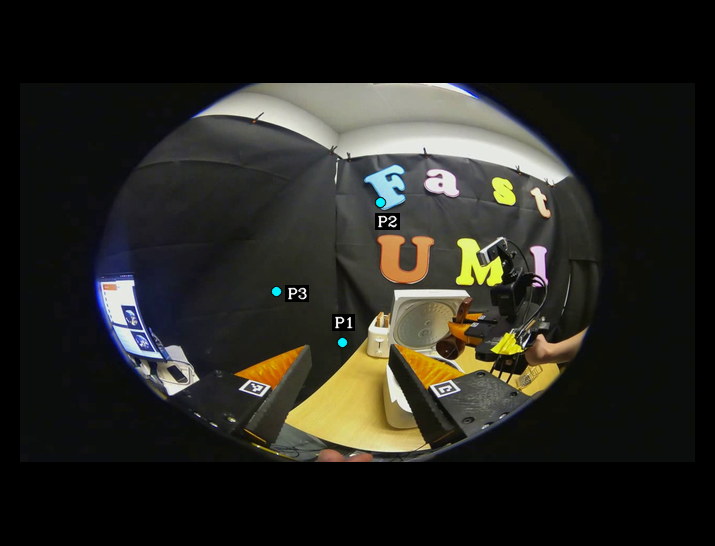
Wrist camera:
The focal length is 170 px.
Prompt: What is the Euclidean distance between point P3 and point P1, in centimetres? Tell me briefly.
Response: The actual distance between point P3 and point P1 is close to 63.2 cm.

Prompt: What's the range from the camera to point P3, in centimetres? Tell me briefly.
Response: Point P3 lies at roughly 71.7 cm from the camera.

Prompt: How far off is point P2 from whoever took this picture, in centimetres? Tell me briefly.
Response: Along the camera's viewing axis, point P2 is 95.9 cm out.

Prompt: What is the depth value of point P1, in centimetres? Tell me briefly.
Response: From the viewpoint of this photo, point P1 is 106.7 cm away.

